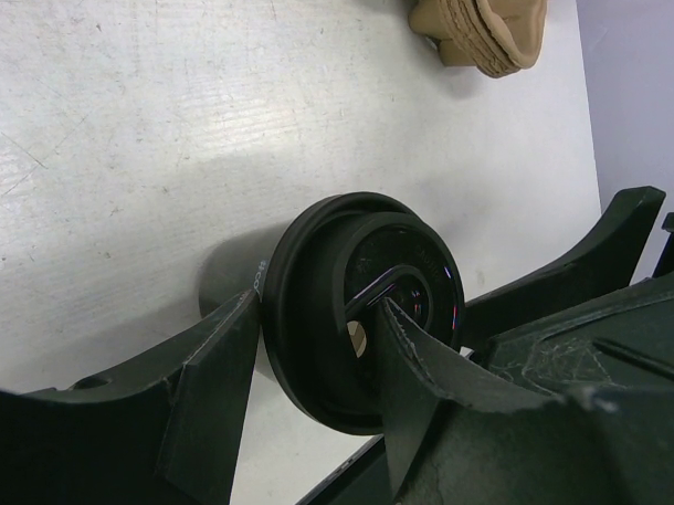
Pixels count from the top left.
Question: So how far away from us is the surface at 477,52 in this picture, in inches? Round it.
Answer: Maybe 12 in.

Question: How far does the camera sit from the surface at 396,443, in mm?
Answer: 98 mm or so.

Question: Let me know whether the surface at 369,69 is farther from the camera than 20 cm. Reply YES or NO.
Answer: YES

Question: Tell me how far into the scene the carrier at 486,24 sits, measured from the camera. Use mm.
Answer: Roughly 284 mm.

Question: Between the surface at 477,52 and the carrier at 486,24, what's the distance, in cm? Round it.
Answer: 2 cm or so.

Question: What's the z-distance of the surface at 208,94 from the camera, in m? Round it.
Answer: It's 0.22 m away.

